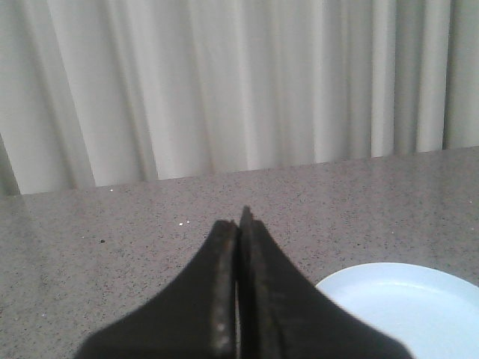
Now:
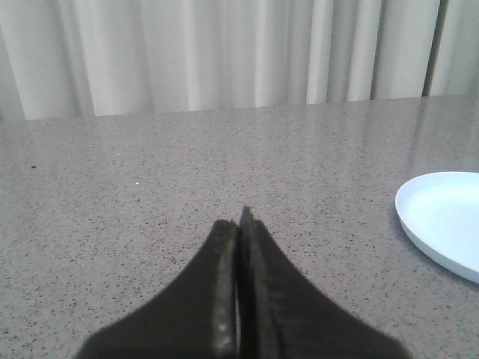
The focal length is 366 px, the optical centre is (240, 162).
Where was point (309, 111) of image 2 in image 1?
[375, 165]
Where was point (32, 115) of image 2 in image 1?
[102, 183]
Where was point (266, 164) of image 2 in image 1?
[333, 234]
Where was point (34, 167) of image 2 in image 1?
[103, 240]
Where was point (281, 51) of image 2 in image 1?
[341, 106]
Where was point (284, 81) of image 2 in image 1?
[345, 134]
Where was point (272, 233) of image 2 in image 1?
hidden
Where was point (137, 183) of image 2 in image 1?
hidden
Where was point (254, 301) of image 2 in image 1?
on the gripper
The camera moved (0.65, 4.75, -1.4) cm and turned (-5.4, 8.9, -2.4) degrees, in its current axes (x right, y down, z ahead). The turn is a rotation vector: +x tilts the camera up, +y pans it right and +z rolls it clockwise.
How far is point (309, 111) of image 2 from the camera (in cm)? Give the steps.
Match in image 1: (375, 165)
Lens distortion: small
Without the rotation = (375, 165) rotated by (5.4, -8.9, 2.4) degrees = (314, 135)
Shift in y = 135 - 111 = 24 px
Pixels from centre = 135 - 162 = -27 px
Depth = (focal length × move down - pixels from centre × move ahead) / shift = (366 × 4.75 - (-27) × (-1.4)) / 24 = (1738.5 - 37.8) / 24 = 1700.7 / 24 = 70.9 cm
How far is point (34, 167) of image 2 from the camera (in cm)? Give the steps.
Match in image 1: (103, 240)
Lens distortion: small
Without the rotation = (103, 240) rotated by (5.4, -8.9, 2.4) degrees = (34, 202)
Shift in y = 202 - 167 = 35 px
Pixels from centre = 202 - 162 = 40 px
Depth = (focal length × move down - pixels from centre × move ahead) / shift = (366 × 4.75 - 40 × (-1.4)) / 35 = (1738.5 - (-56)) / 35 = 1794.5 / 35 = 51.3 cm
